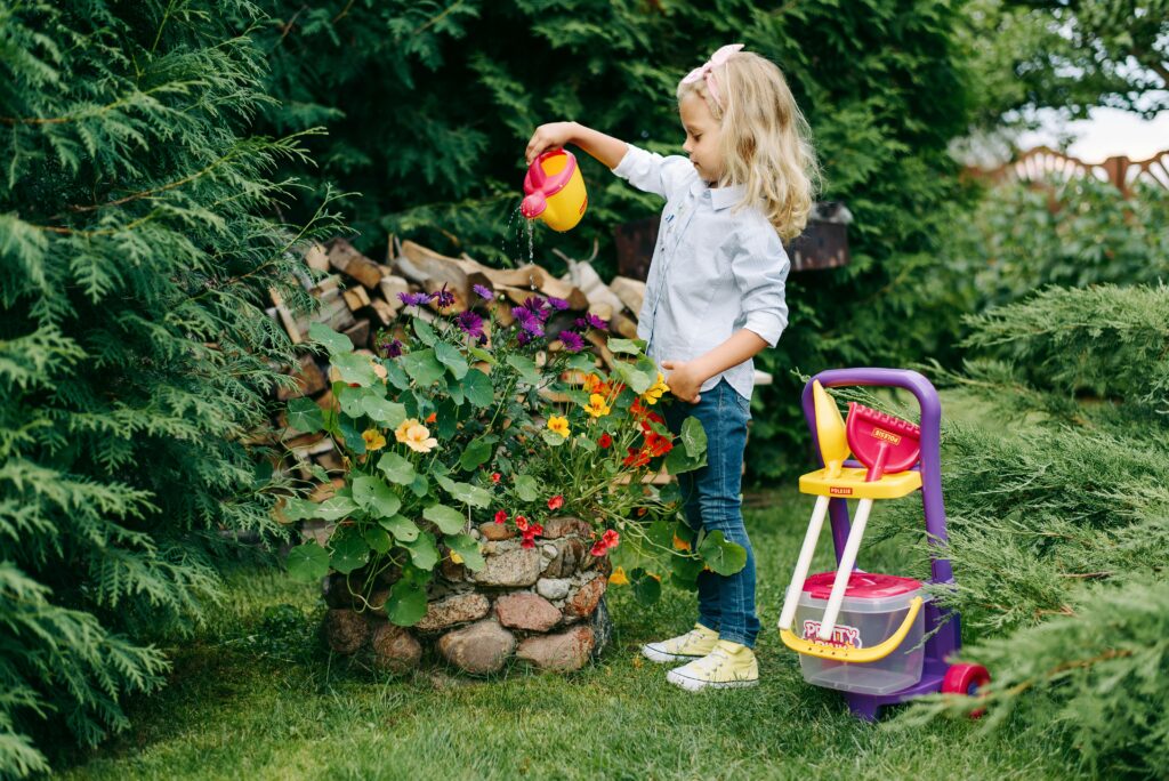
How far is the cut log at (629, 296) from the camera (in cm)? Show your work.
Edges: (636, 279), (636, 317)
Physical size ≈ 14.9 cm
Size in pixels = 317 − 279 = 38 px
Focal length ≈ 1040 px
Depth = focal length × physical size / size in pixels = 1040 × 14.9 / 38 = 407.8 cm
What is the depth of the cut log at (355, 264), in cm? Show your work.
Edges: (328, 247), (381, 279)
Physical size ≈ 22.3 cm
Size in pixels = √((381 − 328)² + (279 − 247)²) = 62 px
Depth = focal length × physical size / size in pixels = 1040 × 22.3 / 62 = 374.1 cm
